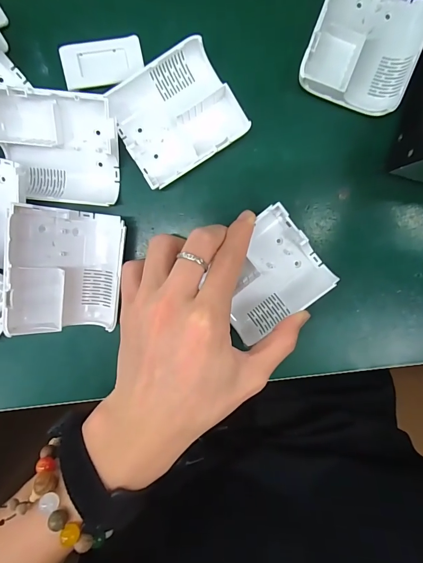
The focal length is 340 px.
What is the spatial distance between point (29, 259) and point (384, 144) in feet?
0.81

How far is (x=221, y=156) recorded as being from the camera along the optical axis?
0.25m

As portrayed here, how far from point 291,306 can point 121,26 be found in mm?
227

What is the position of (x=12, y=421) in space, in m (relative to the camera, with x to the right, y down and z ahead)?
(-0.188, 0.132, 0.323)

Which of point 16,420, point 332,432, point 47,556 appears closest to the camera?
point 47,556

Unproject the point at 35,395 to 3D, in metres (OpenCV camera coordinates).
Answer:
(-0.139, 0.090, 0.270)

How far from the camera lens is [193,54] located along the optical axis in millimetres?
229

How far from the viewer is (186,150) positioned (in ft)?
0.78

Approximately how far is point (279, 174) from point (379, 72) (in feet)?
0.31

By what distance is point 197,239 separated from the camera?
197 mm

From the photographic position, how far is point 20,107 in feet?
0.75

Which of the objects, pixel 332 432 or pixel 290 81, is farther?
pixel 332 432

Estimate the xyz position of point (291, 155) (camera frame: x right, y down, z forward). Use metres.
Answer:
(0.058, -0.091, 0.247)

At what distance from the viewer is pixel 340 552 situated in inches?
8.20

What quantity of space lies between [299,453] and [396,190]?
0.21m

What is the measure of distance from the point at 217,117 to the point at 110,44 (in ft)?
0.29

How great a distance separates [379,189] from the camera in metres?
0.24

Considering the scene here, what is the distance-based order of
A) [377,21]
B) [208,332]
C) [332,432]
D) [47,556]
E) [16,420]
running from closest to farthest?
[208,332], [47,556], [377,21], [332,432], [16,420]

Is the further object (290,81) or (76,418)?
(290,81)

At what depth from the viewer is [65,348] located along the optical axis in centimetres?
26.7

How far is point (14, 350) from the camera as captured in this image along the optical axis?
0.871 feet

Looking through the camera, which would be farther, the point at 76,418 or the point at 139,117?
the point at 139,117

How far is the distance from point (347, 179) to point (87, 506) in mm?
265
